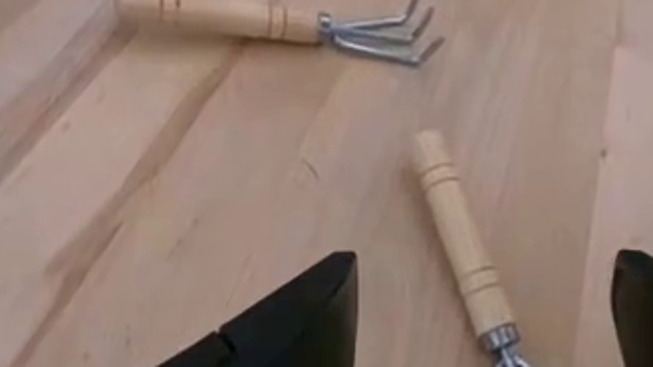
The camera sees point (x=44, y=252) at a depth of 0.249m.
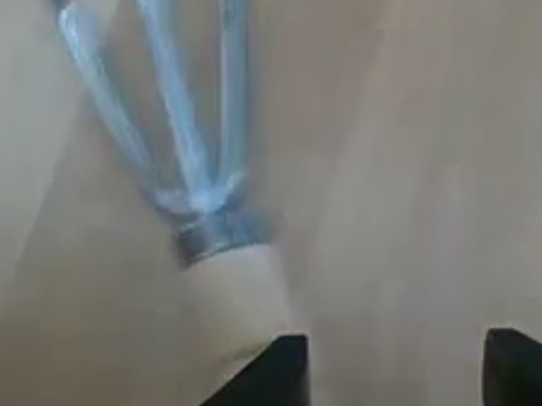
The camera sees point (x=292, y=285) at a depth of 0.135m.
